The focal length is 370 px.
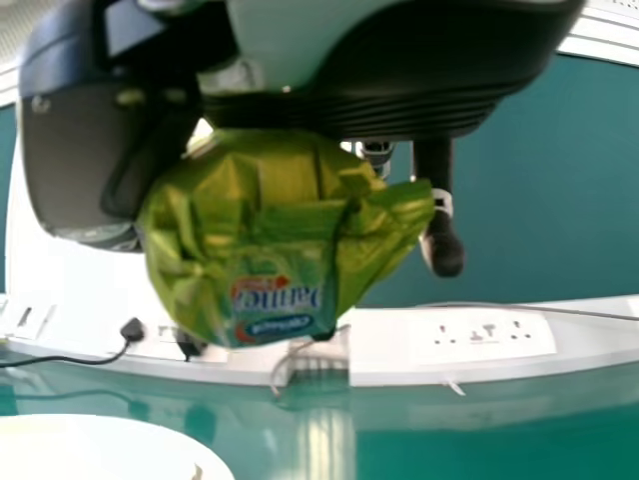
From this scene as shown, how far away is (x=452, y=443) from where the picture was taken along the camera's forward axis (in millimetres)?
345

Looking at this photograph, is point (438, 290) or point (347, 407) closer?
point (347, 407)

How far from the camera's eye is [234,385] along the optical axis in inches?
20.17

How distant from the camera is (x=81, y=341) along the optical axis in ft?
1.84

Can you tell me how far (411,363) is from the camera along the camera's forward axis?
0.51 meters

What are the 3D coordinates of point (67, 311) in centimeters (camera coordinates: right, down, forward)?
(-52.9, 13.7, 61.1)

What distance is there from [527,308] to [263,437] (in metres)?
0.43

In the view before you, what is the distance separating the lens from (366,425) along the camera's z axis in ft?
1.29

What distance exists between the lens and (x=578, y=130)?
1.984ft

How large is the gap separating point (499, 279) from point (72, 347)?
75.2 centimetres

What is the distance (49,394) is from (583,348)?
0.79 meters

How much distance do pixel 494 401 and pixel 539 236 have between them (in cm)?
31.0

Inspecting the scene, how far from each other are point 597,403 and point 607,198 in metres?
0.39

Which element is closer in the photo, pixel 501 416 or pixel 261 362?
pixel 501 416

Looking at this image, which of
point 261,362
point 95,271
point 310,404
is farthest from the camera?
point 95,271

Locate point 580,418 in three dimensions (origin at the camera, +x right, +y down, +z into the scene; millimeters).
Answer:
(277, 205, 355)

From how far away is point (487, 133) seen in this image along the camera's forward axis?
24.48 inches

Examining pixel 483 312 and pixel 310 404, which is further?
pixel 483 312

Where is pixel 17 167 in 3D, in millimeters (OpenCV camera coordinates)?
(-758, -172, 676)

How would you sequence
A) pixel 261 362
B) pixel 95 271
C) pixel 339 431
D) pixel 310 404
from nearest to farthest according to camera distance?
pixel 339 431
pixel 310 404
pixel 261 362
pixel 95 271

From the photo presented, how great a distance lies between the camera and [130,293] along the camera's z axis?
0.63 metres

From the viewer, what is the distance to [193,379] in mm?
524

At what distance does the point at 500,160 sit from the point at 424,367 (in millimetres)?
374
